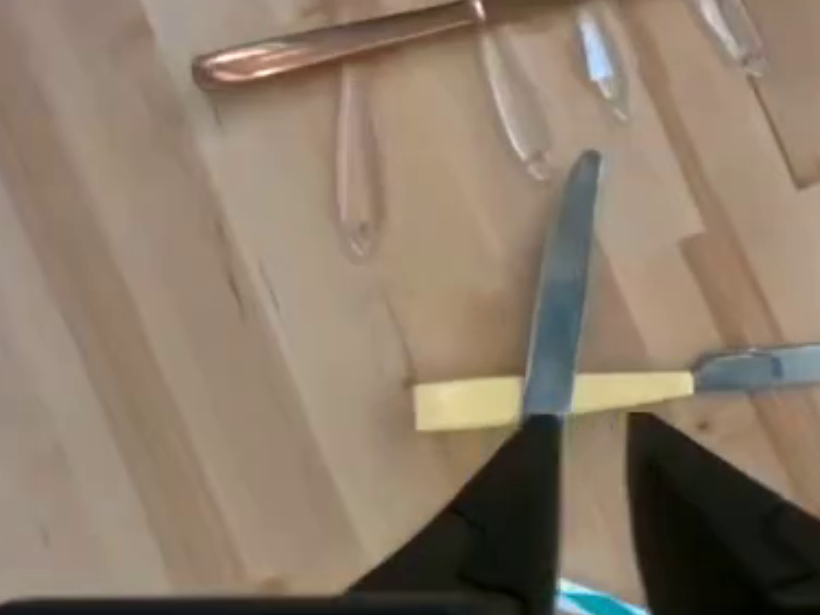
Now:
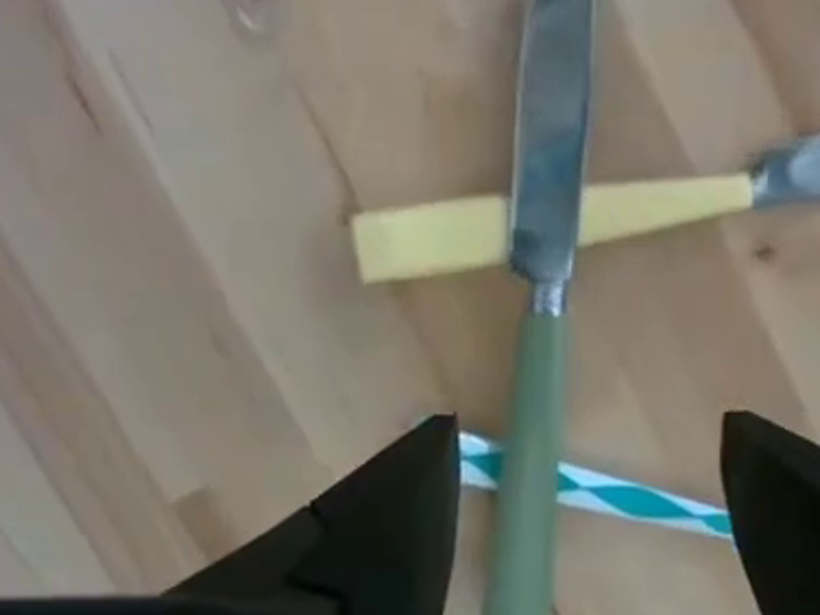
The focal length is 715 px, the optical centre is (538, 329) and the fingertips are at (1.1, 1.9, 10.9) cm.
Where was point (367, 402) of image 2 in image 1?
[405, 517]
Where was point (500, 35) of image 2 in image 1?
[525, 267]
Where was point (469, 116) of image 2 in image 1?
[500, 320]
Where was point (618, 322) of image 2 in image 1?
[597, 471]
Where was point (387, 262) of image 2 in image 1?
[435, 419]
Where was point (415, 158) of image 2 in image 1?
[460, 347]
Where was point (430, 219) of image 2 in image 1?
[468, 390]
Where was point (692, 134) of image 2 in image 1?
[654, 341]
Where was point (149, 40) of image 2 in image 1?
[287, 255]
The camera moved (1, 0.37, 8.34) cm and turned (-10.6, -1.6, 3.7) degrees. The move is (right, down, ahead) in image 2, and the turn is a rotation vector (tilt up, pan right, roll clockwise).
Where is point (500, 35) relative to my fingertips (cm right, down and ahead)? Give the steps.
In image 1: (525, 267)
Lens distortion: small
Corrected for the turn = (525, 267) rotated by (10.6, 1.6, -3.7) degrees = (536, 130)
Shift in y = 130 - 35 = 95 px
Pixels from centre = 130 - 329 = -199 px
Depth = (focal length · move down - pixels from centre · move ahead) / shift = (715 · 0.37 - (-199) · 8.34) / 95 = (264.55 - (-1659.66)) / 95 = 1924.21 / 95 = 20.3 cm
Right of the camera = (x - centre x) · depth / focal length = (500 - 538) · 20.3 / 715 = -1.1 cm
Down from the camera = (y - centre y) · depth / focal length = (35 - 329) · 20.3 / 715 = -8.3 cm
From the fingertips = (right, down, depth) - fingertips = (-1.1, -8.3, 20.3) - (1.1, 1.9, 10.9) = (-2.2, -10.2, 9.4) cm
Is that point where the fingertips would close? no
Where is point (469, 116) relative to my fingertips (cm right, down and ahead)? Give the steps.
In image 1: (500, 320)
Lens distortion: small
Corrected for the turn = (500, 320) rotated by (10.6, 1.6, -3.7) degrees = (515, 188)
Shift in y = 188 - 116 = 72 px
Pixels from centre = 188 - 329 = -141 px
Depth = (focal length · move down - pixels from centre · move ahead) / shift = (715 · 0.37 - (-141) · 8.34) / 72 = (264.55 - (-1175.94)) / 72 = 1440.49 / 72 = 20.0 cm
Right of the camera = (x - centre x) · depth / focal length = (469 - 538) · 20.0 / 715 = -1.9 cm
Down from the camera = (y - centre y) · depth / focal length = (116 - 329) · 20.0 / 715 = -6.0 cm
From the fingertips = (right, down, depth) - fingertips = (-1.9, -6.0, 20.0) - (1.1, 1.9, 10.9) = (-3.0, -7.9, 9.1) cm
Is that point where the fingertips would close? no
